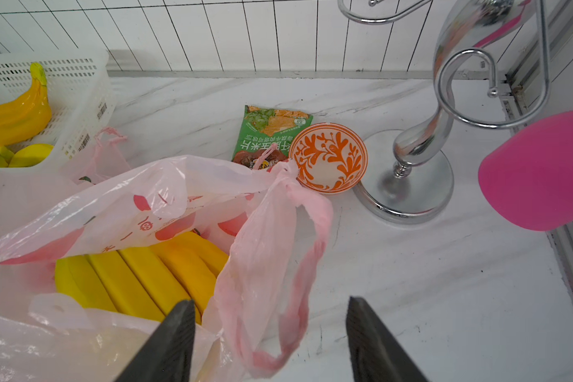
Q: What lateral offset separates the banana at (140,277) from the gripper's fingertips in inches?
A: 6.0 left
Q: What's the along-axis gap between the gripper tips and the banana at (140,277) in inches?
A: 6.7
